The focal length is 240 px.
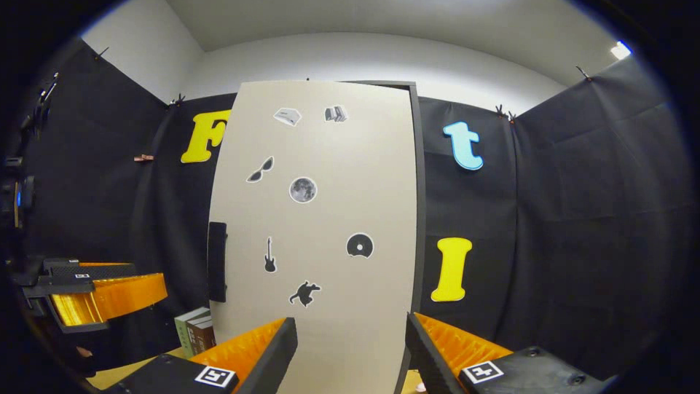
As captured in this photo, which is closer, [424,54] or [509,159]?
[509,159]

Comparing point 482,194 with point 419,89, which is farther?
point 419,89

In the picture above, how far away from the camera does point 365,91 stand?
44.7 cm

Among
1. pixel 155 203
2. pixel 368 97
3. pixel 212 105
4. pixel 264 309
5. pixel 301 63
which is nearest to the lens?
pixel 264 309

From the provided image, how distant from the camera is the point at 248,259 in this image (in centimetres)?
34.8

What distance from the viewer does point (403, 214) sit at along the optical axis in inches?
15.13

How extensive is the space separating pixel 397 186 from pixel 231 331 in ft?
1.375

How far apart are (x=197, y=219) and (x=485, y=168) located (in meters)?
1.296

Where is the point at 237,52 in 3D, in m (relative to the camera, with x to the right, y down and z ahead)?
(-0.697, -1.053, 1.078)

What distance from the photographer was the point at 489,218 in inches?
35.53

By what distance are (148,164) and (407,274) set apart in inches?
47.12

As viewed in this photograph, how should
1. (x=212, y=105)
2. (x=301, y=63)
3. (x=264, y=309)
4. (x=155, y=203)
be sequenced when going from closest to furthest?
(x=264, y=309) < (x=155, y=203) < (x=212, y=105) < (x=301, y=63)

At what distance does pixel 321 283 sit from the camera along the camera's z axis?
0.348m

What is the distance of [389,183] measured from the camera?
0.396 m

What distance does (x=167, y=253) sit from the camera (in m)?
0.751

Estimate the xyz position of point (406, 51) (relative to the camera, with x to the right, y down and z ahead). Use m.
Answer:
(0.372, -1.087, 1.214)

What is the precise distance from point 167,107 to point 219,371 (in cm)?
144.3

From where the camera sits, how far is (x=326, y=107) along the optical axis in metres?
0.427

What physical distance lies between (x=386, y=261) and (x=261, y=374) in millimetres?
311

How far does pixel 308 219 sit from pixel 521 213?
101.2 centimetres

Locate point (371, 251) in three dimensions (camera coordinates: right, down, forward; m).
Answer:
(0.036, 0.100, 0.366)

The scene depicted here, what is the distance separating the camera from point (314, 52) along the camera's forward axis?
1163 mm

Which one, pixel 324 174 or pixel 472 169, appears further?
pixel 472 169
